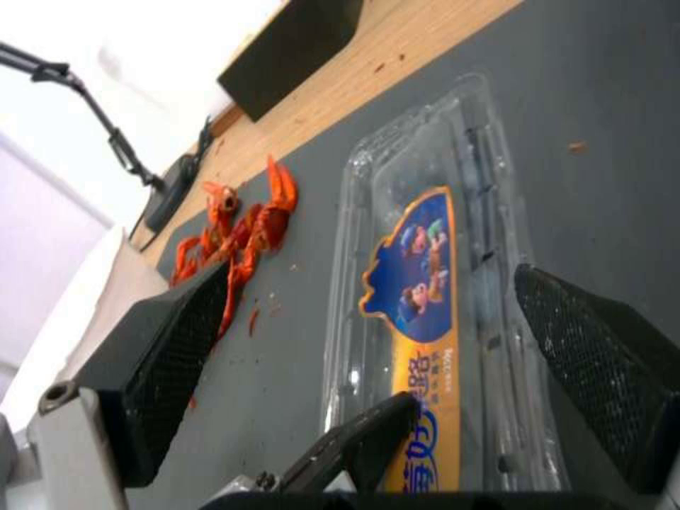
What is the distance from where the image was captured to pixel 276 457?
221mm

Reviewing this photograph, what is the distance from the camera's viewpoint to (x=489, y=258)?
0.580 feet

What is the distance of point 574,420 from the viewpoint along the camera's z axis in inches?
5.22

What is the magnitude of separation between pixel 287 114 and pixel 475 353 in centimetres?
41.3

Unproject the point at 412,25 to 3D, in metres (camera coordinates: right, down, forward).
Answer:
(0.076, -0.189, 0.366)

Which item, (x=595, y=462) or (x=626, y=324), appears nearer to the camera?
(x=626, y=324)

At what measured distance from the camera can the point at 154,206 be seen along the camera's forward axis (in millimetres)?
708

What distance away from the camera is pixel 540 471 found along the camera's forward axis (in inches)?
5.13

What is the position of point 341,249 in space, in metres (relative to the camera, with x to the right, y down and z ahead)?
(0.000, -0.005, 0.270)

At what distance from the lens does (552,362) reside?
0.330ft

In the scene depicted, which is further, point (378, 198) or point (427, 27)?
point (427, 27)

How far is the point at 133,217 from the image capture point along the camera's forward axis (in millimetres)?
1085

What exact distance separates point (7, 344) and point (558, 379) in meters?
1.400

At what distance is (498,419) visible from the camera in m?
0.142

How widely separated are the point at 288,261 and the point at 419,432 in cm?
19.2

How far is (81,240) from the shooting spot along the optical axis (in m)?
1.131

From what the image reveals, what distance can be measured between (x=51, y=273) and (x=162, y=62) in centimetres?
75.6

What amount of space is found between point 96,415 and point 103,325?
348 millimetres

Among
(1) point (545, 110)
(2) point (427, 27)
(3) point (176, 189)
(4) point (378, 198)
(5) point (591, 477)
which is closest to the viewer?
(5) point (591, 477)

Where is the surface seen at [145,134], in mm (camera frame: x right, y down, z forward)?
(-482, -229, 835)

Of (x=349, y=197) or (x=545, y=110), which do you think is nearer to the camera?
(x=545, y=110)

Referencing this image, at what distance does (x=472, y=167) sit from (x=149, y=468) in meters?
0.201

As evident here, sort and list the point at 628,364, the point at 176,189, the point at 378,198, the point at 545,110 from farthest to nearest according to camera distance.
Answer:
the point at 176,189 > the point at 378,198 > the point at 545,110 > the point at 628,364
